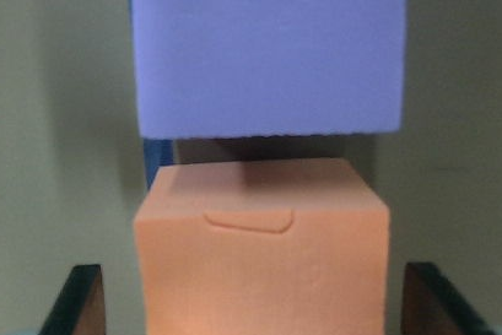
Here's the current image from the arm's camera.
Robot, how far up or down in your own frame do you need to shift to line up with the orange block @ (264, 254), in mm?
16 mm up.
